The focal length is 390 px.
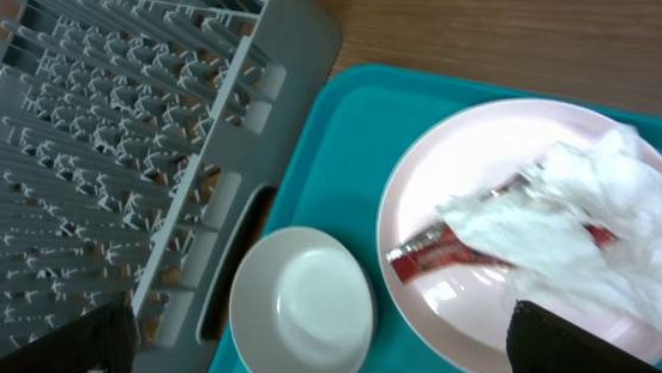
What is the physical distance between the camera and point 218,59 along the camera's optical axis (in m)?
0.41

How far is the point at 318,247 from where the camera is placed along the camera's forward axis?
12.75 inches

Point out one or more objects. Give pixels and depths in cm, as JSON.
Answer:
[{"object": "teal tray", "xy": [342, 120], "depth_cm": 34.9}, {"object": "red wrapper", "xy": [434, 252], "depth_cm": 26.2}, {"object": "crumpled napkin", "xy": [594, 223], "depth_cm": 23.2}, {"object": "pink plate", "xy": [444, 180], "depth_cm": 29.4}]

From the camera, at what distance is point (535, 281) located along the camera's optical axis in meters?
0.26

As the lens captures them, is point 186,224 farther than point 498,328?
Yes

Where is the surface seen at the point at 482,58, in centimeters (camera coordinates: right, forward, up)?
(12.0, 31.0, 10.2)

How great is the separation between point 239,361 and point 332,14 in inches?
13.29

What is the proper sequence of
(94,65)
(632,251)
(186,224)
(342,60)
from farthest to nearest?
(94,65)
(342,60)
(186,224)
(632,251)

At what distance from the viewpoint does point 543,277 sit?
24.8 centimetres

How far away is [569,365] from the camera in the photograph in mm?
75

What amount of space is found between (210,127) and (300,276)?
0.472 ft

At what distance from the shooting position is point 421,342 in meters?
0.29

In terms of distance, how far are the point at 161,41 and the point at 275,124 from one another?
222mm

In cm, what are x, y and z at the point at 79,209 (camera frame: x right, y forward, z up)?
(-29.1, 43.9, -2.6)

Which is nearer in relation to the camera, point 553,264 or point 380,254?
point 553,264

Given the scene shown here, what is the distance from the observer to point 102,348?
0.265 feet

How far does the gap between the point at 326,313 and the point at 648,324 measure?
20.6 centimetres

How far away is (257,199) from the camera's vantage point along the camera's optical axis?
0.34m
